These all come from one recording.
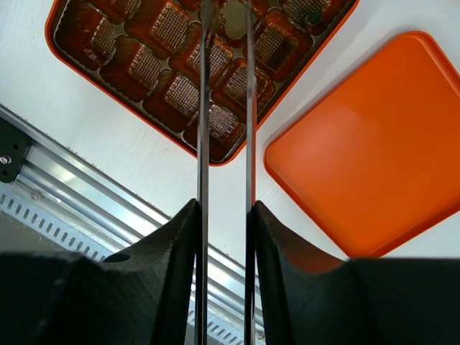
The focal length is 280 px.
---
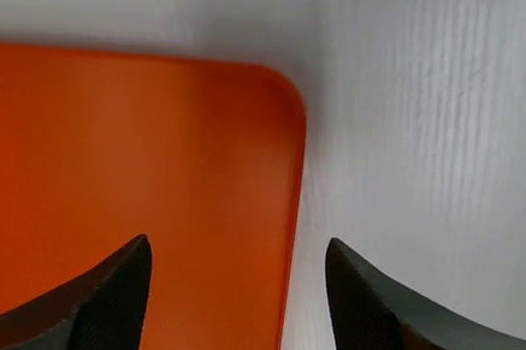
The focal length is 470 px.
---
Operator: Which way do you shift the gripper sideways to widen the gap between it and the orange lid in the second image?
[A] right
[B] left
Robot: [A]
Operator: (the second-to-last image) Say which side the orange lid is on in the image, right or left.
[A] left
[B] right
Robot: [B]
